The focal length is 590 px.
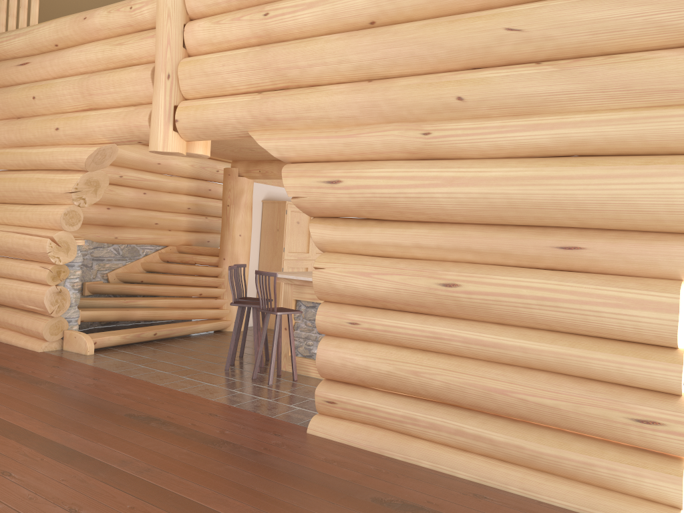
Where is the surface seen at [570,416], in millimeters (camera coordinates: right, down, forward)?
(1599, 1118, 4141)

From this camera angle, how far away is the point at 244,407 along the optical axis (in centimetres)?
599

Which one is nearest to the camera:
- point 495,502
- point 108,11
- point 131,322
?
point 495,502

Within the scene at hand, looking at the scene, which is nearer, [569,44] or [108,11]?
[569,44]

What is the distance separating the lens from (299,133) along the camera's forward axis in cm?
561

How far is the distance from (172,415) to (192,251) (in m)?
5.90

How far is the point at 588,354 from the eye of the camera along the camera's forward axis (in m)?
4.12

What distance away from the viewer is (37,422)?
5.12 meters

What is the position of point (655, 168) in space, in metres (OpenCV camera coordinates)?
(2.06, -0.58, 3.88)

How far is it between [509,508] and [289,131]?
3.75m

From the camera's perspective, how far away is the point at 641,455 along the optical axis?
3.99 m

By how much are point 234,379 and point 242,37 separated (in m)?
3.87

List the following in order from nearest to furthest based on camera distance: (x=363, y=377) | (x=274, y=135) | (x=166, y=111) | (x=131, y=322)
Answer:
(x=363, y=377), (x=274, y=135), (x=166, y=111), (x=131, y=322)

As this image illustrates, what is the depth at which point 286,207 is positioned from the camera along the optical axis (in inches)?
432

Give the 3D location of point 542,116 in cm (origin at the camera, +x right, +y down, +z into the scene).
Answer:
(149, -104, 438)

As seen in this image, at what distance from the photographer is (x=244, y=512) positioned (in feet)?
12.2

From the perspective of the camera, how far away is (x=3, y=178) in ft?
28.3

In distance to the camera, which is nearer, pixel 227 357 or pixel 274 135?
pixel 274 135

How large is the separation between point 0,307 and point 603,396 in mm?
8208

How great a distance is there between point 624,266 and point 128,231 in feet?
27.6

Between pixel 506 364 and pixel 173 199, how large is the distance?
8.04m

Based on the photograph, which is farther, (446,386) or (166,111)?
(166,111)

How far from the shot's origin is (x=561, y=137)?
14.0 feet
